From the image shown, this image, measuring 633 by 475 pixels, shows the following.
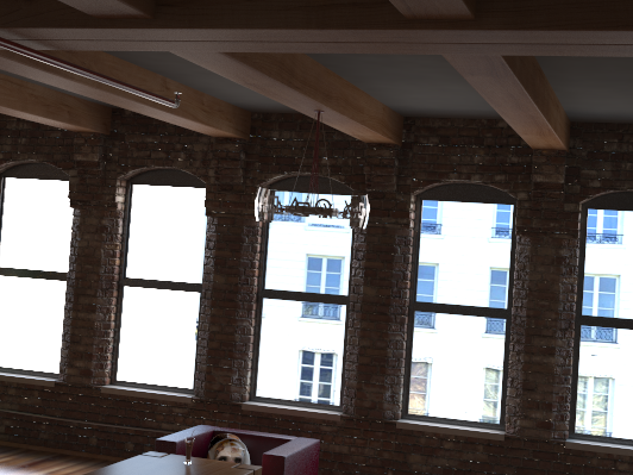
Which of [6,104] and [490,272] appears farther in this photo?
[490,272]

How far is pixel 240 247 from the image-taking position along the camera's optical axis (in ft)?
32.5

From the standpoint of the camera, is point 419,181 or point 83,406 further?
point 83,406

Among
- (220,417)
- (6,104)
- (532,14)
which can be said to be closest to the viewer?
(532,14)

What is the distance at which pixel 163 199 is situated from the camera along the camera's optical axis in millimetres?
10369

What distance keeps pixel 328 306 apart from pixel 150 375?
1.94 metres

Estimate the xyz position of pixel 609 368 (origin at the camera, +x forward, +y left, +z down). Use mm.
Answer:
(8991, -2500, 1113)

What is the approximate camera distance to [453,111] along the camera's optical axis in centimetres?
884

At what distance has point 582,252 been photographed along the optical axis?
9.08 metres

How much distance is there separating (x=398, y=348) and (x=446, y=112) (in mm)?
2147

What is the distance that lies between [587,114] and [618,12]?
4.47m

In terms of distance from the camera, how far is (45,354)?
1068 centimetres

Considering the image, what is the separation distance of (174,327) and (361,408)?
2044 millimetres

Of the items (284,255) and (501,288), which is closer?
(501,288)

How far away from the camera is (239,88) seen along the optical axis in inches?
333

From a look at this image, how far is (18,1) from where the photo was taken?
4999 millimetres

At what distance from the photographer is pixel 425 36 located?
178 inches

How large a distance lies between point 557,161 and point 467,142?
2.75ft

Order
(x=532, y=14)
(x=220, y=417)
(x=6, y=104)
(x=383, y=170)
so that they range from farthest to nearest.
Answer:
(x=220, y=417)
(x=383, y=170)
(x=6, y=104)
(x=532, y=14)

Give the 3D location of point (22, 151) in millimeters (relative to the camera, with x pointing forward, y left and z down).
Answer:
(10617, 2959, -863)

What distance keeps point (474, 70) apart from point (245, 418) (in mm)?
5238

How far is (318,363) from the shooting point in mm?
9798

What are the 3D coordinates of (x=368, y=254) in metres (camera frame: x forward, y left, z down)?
(9.50, -0.47, 0.15)
